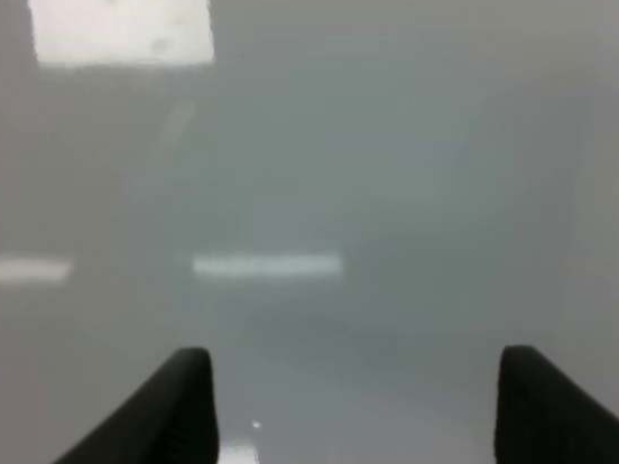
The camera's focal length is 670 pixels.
lens-to-surface at column 11, row 44 distance: 24.0 centimeters
the surface at column 156, row 75 depth value: 23.7 centimeters
the surface at column 141, row 98 depth (from camera): 23.8 centimeters
camera range to the surface at column 488, row 35: 22.8 centimeters
